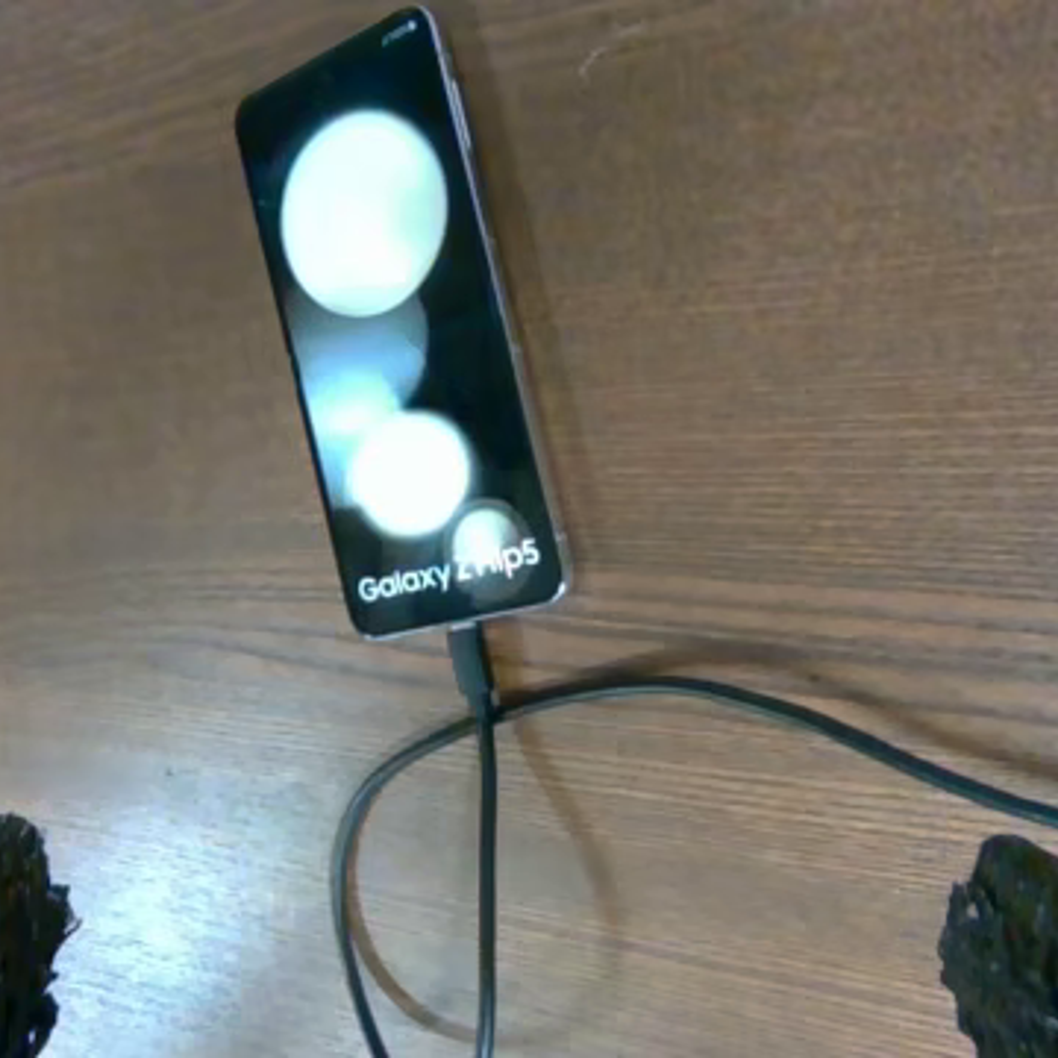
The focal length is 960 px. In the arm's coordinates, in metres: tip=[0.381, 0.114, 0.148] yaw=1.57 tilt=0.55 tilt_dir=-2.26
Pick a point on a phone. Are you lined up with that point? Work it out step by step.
Phone: at (351, 130)
Spot straight below the gripper: (790, 618)
Offset right in the picture ~ -0.122 m
Offset up in the picture ~ 0.131 m
Picture right, in the arm's axes = (cos(yaw), sin(yaw)) = (cos(1.57), sin(1.57)) = (0.001, 1.000)
Picture up, in the arm's axes = (-sin(yaw), cos(yaw)) = (-1.000, 0.001)
Move = offset right * picture right + offset up * picture up = -0.122 * (0.001, 1.000) + 0.131 * (-1.000, 0.001) = (-0.131, -0.122) m
Target = tip + move = (0.381, 0.114) + (-0.131, -0.122) = (0.250, -0.008) m
Distance to move = sqrt((-0.131)**2 + (-0.122)**2) = 0.179 m
Lined up (within 0.02 m)? 0.179 >= 0.02, so no
